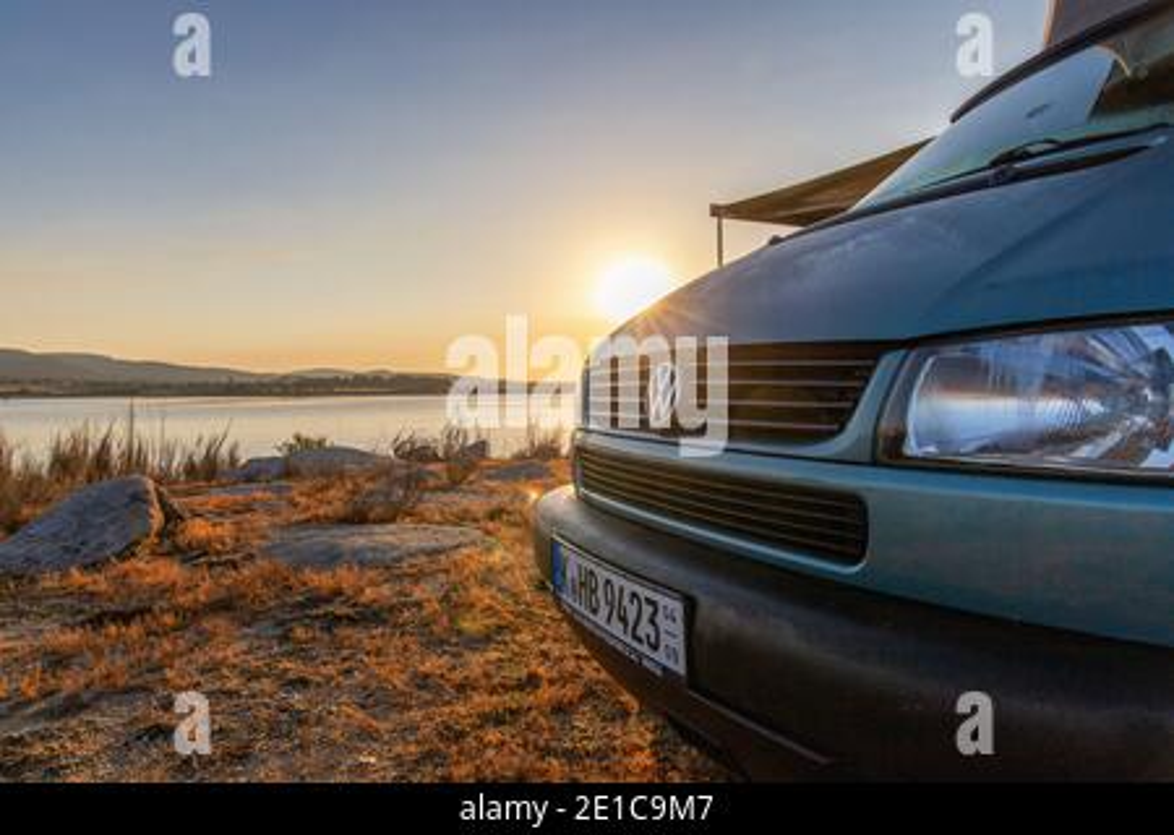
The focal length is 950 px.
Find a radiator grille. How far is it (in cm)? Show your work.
Pixel: (750, 392)
Endpoints: (588, 403), (867, 384)
Size in pixels = sqrt((867 - 588)**2 + (403 - 384)**2) = 280 px
Actual size ~ 46.0 cm
Distance = focal length * actual size / size in pixels = 950 * 46.0 / 280 = 156.1 cm
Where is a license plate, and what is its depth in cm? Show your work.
Pixel: (622, 609)
Endpoints: (554, 557), (684, 656)
Size in pixels = sqrt((684 - 554)**2 + (656 - 557)**2) = 163 px
Actual size ~ 29.8 cm
Distance = focal length * actual size / size in pixels = 950 * 29.8 / 163 = 173.7 cm
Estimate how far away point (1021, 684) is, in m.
1.318
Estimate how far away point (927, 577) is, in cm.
138.8
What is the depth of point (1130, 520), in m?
1.293
